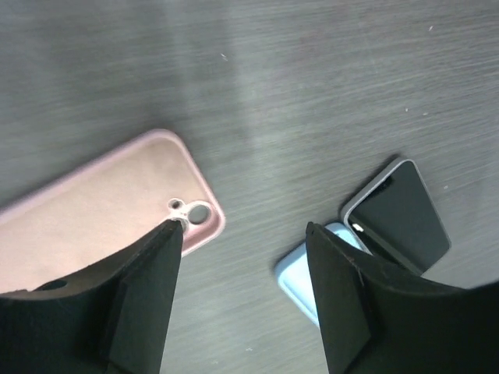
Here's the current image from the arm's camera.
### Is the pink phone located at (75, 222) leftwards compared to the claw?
yes

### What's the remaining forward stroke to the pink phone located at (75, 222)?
2.3 centimetres

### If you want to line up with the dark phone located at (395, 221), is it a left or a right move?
right

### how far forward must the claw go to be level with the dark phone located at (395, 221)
7.4 centimetres

